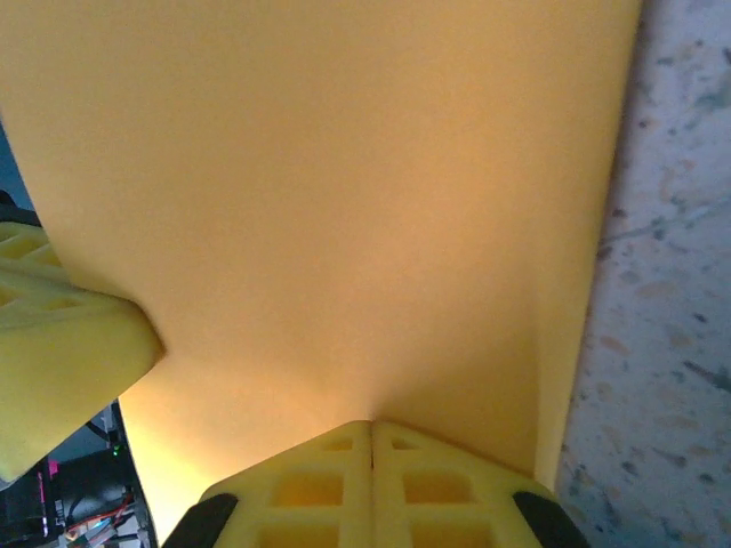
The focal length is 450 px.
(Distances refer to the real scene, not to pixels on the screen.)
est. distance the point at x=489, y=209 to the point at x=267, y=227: 4.5 cm
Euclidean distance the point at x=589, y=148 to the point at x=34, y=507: 51.3 cm
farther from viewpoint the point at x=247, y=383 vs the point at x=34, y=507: the point at x=34, y=507
